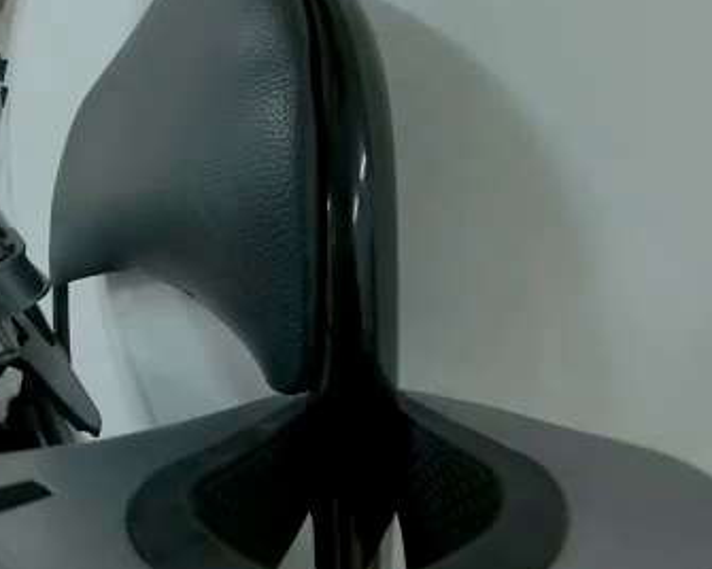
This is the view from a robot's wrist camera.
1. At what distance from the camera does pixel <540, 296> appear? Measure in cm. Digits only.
13.8
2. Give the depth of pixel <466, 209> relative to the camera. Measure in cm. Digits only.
14.1
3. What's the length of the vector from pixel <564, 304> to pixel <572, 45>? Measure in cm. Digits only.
11.5
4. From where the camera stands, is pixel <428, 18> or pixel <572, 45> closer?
pixel <572, 45>
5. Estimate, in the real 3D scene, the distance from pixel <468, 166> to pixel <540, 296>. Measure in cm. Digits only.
6.8
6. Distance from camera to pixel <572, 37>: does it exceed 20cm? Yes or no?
no
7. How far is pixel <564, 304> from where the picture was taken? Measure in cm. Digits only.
13.4
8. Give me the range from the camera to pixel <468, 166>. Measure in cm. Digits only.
13.5
